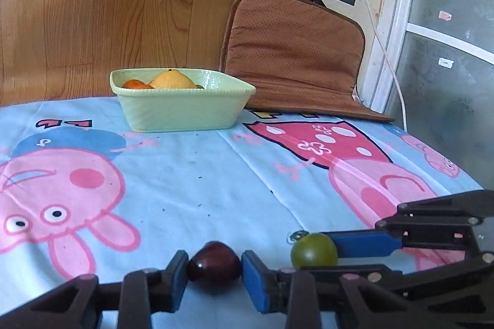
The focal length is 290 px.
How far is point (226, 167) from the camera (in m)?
0.263
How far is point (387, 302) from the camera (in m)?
0.074
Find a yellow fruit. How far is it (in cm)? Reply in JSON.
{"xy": [172, 78], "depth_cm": 31.2}
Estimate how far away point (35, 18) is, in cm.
34.1
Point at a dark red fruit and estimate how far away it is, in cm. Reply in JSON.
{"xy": [215, 266], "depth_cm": 14.3}
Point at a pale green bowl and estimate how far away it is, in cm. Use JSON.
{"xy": [212, 108], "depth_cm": 30.8}
